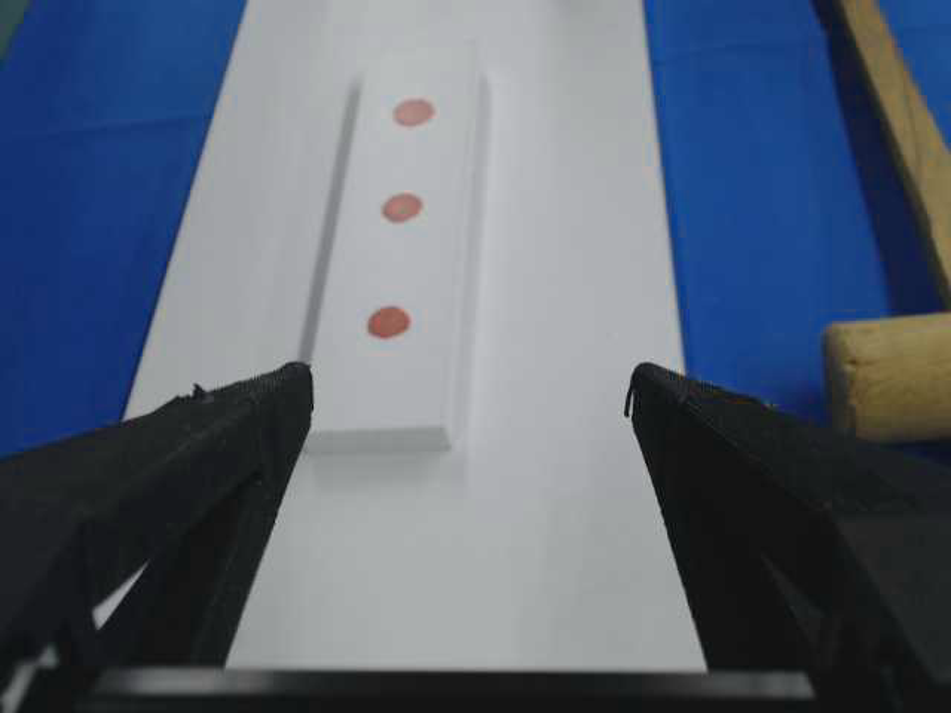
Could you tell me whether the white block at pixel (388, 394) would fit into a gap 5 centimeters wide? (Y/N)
N
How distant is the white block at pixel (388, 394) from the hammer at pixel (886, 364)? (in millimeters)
about 174 millimeters
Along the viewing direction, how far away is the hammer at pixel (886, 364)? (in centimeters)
about 30.9 centimeters
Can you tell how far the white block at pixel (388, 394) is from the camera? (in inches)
about 14.1 inches
